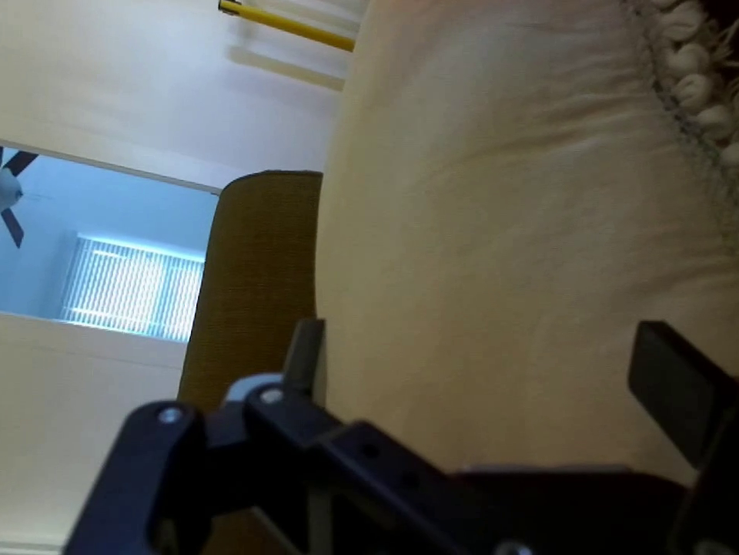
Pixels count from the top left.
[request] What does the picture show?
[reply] A gripper's dark jaws are close to a cream cushion with a tasselled edge, with a brown upholstered piece, a pale wall and a window with blinds behind it.
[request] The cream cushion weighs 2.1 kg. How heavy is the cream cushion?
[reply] 2.1 kg
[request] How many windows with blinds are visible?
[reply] Just one
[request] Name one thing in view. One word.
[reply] Cushion
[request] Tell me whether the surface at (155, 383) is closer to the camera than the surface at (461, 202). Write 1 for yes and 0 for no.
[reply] 0
